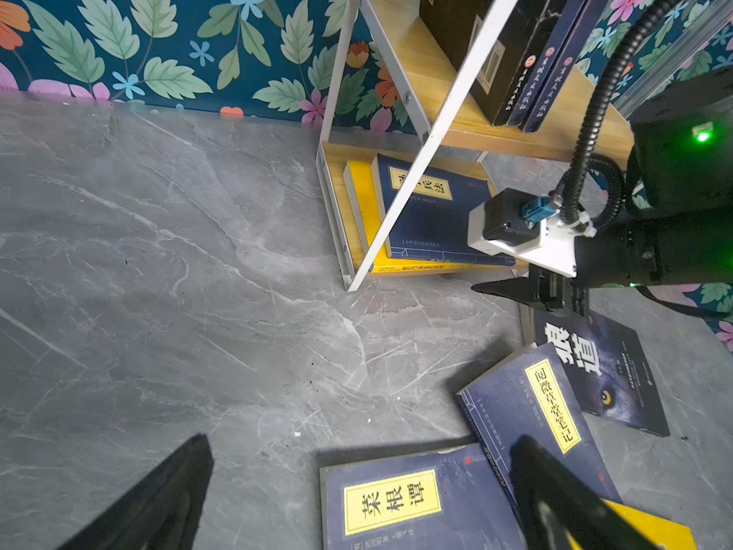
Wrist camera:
1. camera to point (315,203) longer than camera to point (715,39)? Return a boolean.
false
2. Tell me the distance from the viewpoint to point (406,187). [cm]
23.7
3. Can you tell me whether point (66,529) or point (324,41) is closer to the camera?
point (66,529)
4. Which of point (84,255) and point (648,236) is at the front, depth-wise?
point (648,236)
5. What is the distance between point (324,41) and point (648,236), measured point to point? [cm]
42.7
